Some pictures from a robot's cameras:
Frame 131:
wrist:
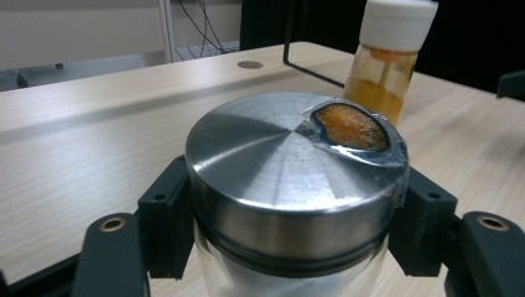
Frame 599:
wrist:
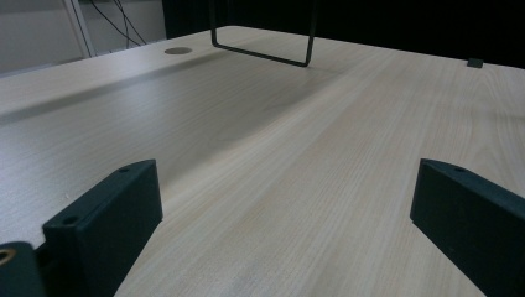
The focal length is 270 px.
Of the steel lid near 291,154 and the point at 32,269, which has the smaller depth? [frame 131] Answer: The steel lid near 291,154.
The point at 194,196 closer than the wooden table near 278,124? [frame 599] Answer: Yes.
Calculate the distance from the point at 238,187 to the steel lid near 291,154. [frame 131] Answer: Approximately 0.7 inches.
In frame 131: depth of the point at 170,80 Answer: Approximately 18.4 inches.
